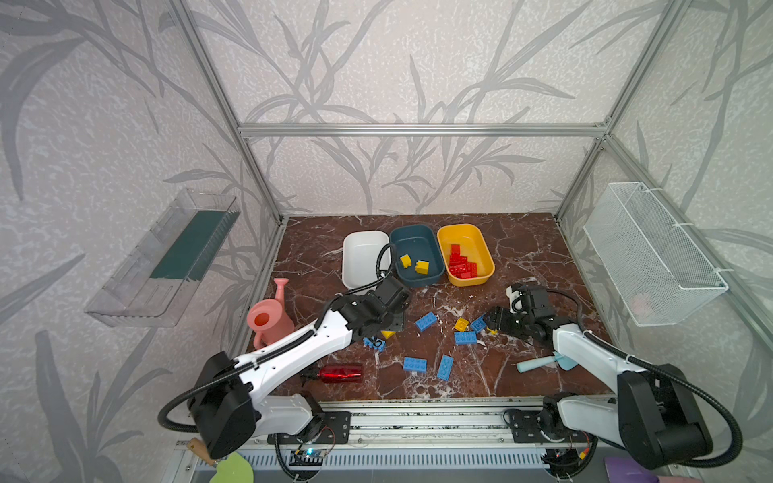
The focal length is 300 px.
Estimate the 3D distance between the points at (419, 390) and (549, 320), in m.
0.40
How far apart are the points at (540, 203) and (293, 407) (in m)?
1.13
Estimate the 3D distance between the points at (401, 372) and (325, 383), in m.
0.21
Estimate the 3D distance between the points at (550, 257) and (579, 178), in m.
0.31
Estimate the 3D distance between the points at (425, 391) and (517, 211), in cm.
82.1
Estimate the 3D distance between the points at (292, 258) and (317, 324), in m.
0.65
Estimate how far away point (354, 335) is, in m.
0.54
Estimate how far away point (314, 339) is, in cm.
49.1
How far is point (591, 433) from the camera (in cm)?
56.3
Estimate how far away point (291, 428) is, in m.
0.60
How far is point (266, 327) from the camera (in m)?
0.81
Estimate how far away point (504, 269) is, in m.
1.07
